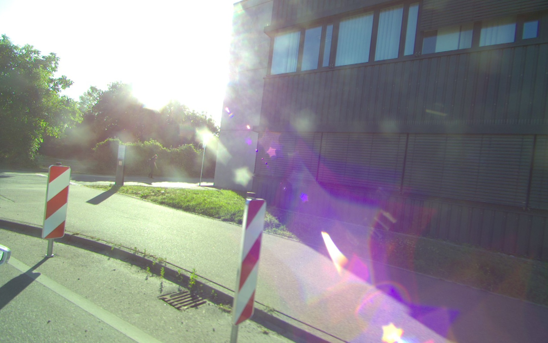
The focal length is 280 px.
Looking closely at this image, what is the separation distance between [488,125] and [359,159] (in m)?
3.06

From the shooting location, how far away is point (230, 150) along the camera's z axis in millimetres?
17477

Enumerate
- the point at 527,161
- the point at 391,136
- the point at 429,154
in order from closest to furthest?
the point at 527,161, the point at 429,154, the point at 391,136

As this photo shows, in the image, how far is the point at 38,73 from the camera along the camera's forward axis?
17948mm

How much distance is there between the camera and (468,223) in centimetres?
664

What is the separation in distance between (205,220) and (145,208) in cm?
223

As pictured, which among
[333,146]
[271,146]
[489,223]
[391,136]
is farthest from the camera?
[271,146]

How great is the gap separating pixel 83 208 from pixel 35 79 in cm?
1604

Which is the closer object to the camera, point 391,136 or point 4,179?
point 391,136

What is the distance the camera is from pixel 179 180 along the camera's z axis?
23.6 metres

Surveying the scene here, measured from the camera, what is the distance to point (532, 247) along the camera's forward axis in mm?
5975

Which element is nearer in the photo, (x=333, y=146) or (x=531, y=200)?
(x=531, y=200)

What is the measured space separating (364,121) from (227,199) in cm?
525

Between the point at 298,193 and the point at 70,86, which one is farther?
the point at 70,86

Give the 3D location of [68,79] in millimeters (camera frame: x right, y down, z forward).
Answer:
(-16580, -7651, 22552)

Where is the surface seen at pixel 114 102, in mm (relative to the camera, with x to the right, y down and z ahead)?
(-32602, -15022, 57227)

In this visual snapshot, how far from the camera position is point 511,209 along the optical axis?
6.22 m

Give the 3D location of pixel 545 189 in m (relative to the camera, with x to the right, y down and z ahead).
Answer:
(5.60, 0.20, 5.84)

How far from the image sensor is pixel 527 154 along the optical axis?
6.02 m

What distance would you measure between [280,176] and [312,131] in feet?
6.13

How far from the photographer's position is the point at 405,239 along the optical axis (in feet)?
21.8

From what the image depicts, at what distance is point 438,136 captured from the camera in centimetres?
701

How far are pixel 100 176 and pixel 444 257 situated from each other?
21357 mm
